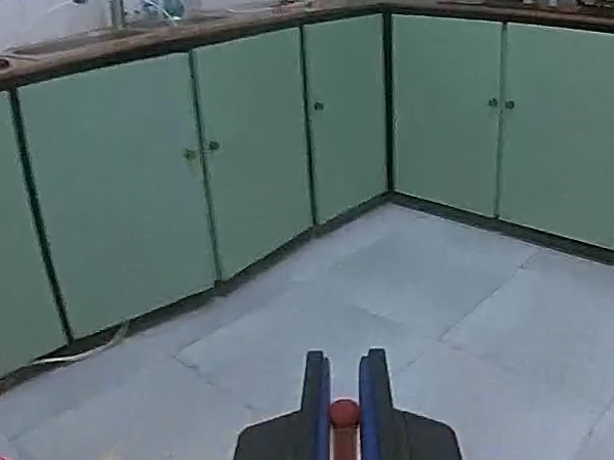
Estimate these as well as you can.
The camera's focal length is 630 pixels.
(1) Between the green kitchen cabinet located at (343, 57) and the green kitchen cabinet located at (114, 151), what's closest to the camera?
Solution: It looks like the green kitchen cabinet located at (114, 151) is nearer.
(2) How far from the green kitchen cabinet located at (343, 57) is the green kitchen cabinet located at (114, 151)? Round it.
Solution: Approximately 91 centimeters.
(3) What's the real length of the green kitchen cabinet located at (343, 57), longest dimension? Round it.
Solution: Roughly 69 centimeters.
